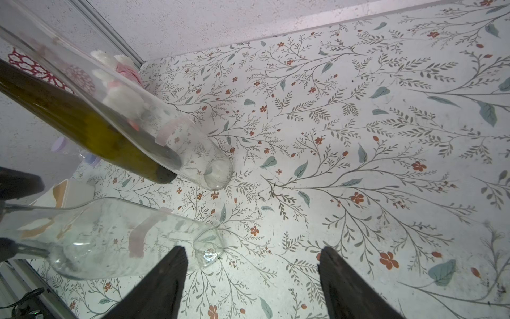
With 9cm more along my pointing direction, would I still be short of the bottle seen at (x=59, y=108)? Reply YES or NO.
YES
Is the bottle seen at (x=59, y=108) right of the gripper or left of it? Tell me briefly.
Hmm, left.
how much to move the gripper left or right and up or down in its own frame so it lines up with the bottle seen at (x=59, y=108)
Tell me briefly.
Move the gripper 26.8cm to the left and 3.4cm up.
